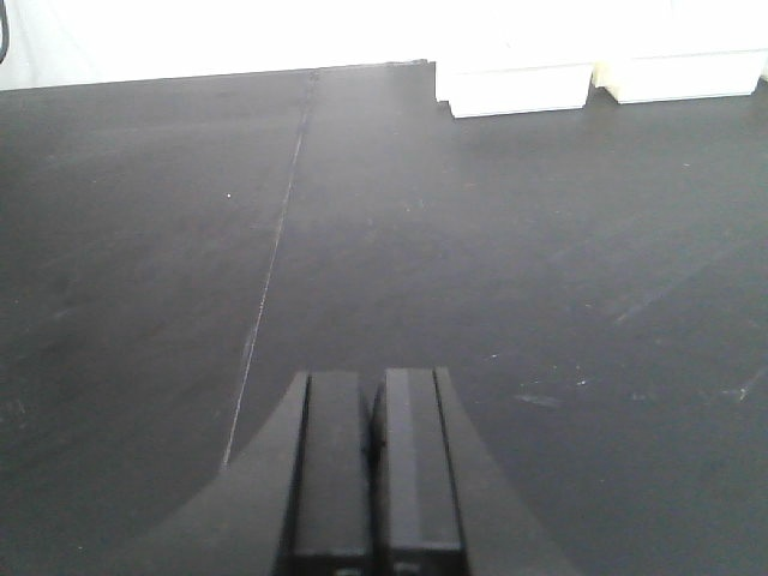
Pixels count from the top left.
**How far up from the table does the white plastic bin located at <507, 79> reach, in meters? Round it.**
0.06 meters

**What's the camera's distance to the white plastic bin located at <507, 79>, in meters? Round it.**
0.56 meters

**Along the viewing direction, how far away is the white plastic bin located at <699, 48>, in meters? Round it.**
0.53 meters

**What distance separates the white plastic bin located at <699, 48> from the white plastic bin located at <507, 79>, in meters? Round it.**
0.17 meters

